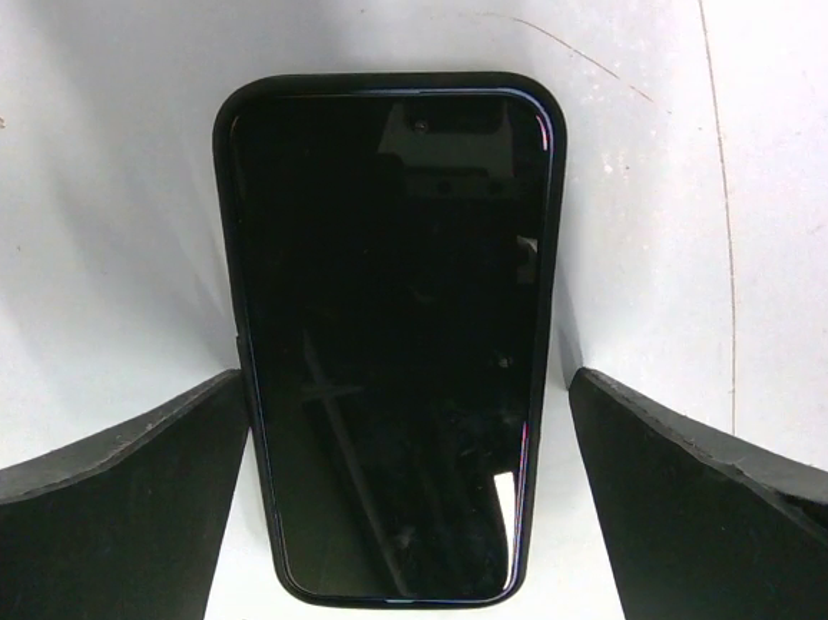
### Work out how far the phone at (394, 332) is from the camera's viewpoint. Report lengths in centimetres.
About 13.7 cm

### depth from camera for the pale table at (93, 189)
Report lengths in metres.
About 0.138 m

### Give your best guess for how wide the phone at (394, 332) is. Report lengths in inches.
About 3.0 in

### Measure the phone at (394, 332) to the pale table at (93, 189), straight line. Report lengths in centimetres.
About 8.3 cm

